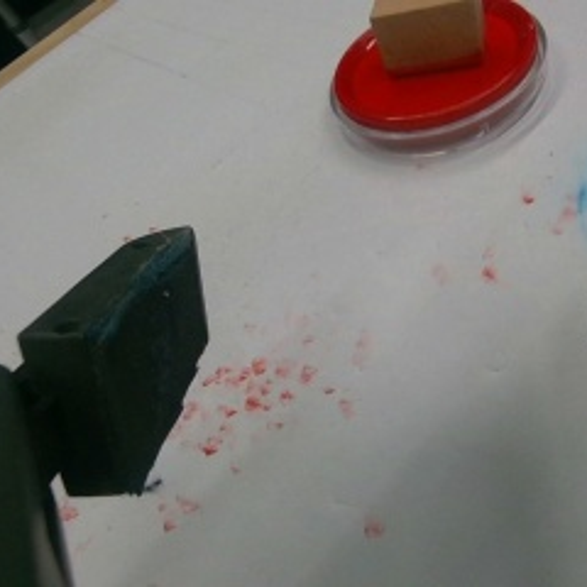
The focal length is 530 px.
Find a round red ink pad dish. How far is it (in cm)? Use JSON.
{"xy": [434, 113], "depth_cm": 17.4}
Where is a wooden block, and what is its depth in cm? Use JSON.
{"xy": [426, 30], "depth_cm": 17.5}
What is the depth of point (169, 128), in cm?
25.2
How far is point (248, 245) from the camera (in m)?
0.188
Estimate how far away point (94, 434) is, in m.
0.071
